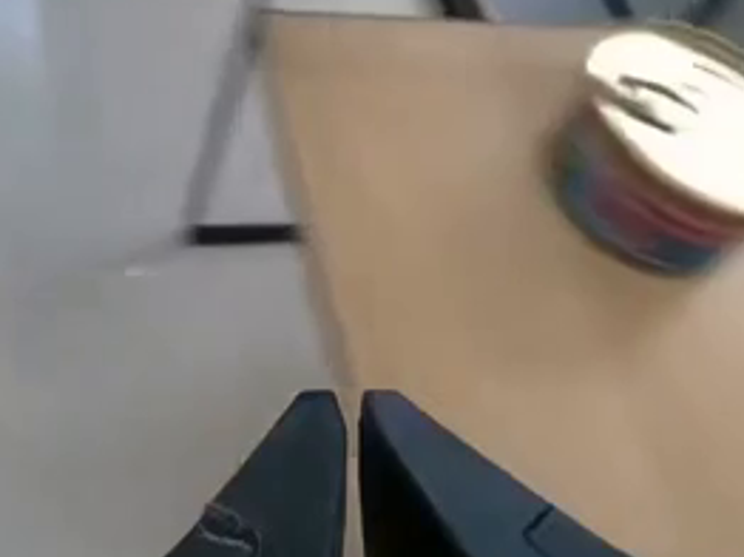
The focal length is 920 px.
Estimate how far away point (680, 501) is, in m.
0.278
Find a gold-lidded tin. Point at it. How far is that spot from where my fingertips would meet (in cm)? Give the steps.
Where the fingertips would meet: at (378, 444), depth ≈ 10.9 cm
Gold-lidded tin: at (685, 160), depth ≈ 29.4 cm
Ahead = object depth − fingertip depth = 29.4 − 10.9 = 18.5 cm
Right of the fingertips ≈ 11.7 cm
Down from the fingertips ≈ -5.9 cm
Distance = √(ahead² + right² + down²) = √(18.5² + 11.7² + (-5.9)²) = 22.7 cm
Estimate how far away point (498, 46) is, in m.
0.371
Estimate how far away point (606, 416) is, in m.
0.289
